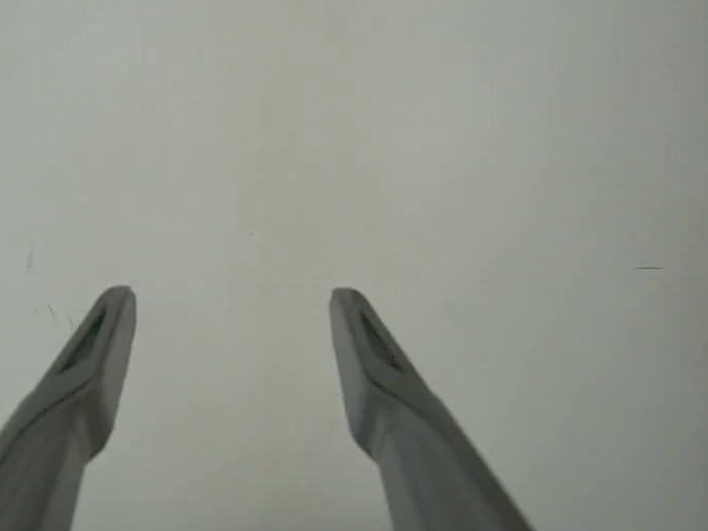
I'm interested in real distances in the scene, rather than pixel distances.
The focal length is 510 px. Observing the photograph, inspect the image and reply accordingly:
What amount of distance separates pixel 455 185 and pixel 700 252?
29.4cm

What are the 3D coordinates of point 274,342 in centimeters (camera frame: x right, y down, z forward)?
(-8.3, 7.9, 53.0)

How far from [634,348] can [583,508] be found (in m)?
0.19

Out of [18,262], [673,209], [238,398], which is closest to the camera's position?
[18,262]

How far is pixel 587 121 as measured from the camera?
57.9cm

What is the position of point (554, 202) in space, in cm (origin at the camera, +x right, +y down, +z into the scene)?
(20.1, -6.6, 58.6)

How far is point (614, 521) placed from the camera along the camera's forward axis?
0.69m

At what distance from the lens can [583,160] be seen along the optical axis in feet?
1.93

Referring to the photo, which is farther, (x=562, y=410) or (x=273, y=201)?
(x=562, y=410)

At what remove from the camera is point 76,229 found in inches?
17.85

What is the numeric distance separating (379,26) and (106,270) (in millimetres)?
357

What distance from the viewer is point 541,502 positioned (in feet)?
2.13

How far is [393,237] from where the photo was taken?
1.789 feet

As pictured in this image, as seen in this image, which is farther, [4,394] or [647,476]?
[647,476]

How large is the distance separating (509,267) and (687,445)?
322 millimetres

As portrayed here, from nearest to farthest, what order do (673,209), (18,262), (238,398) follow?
(18,262), (238,398), (673,209)

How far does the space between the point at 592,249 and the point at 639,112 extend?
14.8 cm

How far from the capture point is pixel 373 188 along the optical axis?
20.87 inches

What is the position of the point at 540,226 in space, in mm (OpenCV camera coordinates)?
(187, -41, 587)

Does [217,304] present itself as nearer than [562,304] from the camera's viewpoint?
Yes

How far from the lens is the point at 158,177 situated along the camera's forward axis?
46.8 centimetres

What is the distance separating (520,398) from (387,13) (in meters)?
0.43

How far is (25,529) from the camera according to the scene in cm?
5.8
